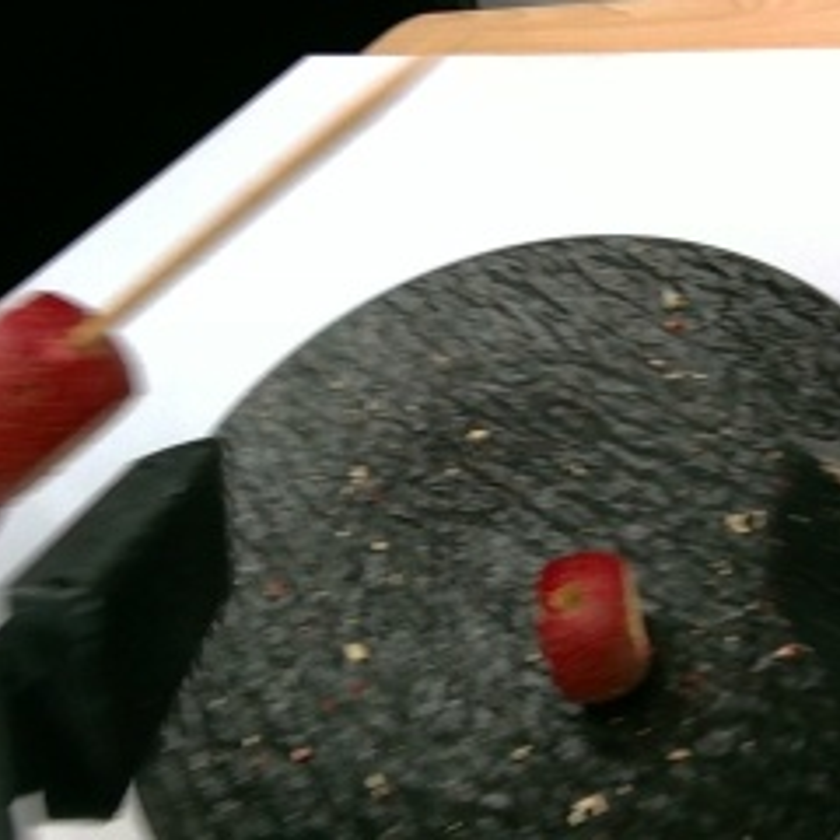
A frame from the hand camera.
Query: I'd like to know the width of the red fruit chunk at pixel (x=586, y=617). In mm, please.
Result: Looks like 20 mm.
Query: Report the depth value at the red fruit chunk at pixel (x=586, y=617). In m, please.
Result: Its depth is about 0.145 m.
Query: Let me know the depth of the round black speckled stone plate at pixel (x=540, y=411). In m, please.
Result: Roughly 0.220 m.
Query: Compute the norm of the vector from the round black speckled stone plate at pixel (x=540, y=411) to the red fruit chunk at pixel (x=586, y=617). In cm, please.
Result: Approximately 8.5 cm.
